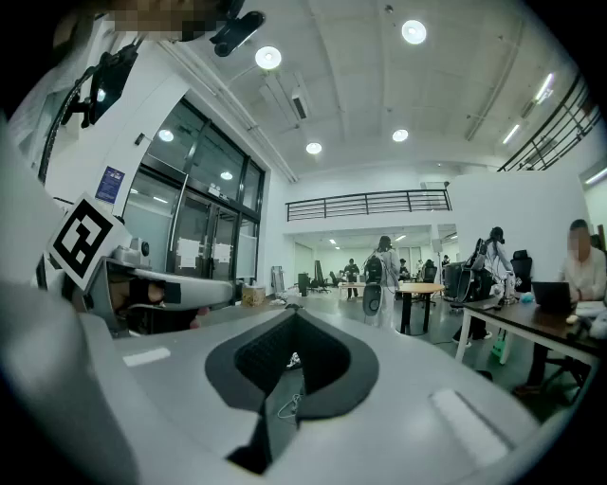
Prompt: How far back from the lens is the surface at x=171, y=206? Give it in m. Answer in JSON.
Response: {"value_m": 2.09}

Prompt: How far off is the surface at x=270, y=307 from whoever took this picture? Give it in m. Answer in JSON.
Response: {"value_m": 3.43}

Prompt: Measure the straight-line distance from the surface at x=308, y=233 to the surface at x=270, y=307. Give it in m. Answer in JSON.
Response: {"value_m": 2.92}

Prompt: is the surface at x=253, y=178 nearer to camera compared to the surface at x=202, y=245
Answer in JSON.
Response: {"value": false}

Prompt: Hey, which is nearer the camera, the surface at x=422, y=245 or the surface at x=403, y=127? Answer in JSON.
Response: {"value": "surface at x=403, y=127"}

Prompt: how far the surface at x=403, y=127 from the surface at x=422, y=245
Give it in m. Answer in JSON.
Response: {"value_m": 6.48}

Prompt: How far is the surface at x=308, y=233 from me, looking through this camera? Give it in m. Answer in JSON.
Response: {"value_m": 5.31}

